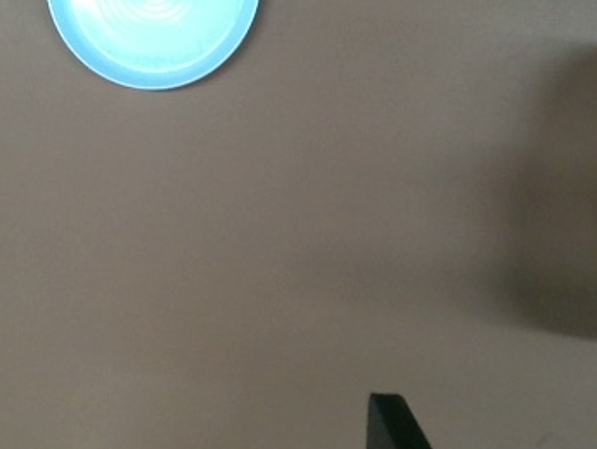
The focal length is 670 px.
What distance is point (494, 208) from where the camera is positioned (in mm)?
619

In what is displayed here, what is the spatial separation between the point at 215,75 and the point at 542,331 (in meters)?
0.38

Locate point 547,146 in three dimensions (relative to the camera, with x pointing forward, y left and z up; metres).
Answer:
(0.609, -0.214, 0.069)

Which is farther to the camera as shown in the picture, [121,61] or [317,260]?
[317,260]

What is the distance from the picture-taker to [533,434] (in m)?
0.67

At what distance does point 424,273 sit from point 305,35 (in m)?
0.24

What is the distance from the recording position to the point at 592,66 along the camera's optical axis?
59.5cm

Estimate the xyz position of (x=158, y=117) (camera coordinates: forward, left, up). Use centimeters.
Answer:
(58.7, 12.6, 9.6)

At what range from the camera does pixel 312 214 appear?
61.3 centimetres

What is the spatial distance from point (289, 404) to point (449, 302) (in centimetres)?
17.7

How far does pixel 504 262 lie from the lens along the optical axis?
24.83 inches

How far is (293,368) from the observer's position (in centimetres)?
64.5

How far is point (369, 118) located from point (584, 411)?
337 millimetres

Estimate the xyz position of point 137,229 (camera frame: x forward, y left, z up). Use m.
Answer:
(0.609, 0.149, -0.005)

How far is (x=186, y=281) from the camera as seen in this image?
2.041ft

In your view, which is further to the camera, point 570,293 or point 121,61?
point 570,293

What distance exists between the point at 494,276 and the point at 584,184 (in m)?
0.11

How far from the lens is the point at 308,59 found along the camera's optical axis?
0.58 meters

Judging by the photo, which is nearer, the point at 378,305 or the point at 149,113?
the point at 149,113

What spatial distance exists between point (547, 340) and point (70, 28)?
51.1cm

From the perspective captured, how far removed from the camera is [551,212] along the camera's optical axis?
2.041ft
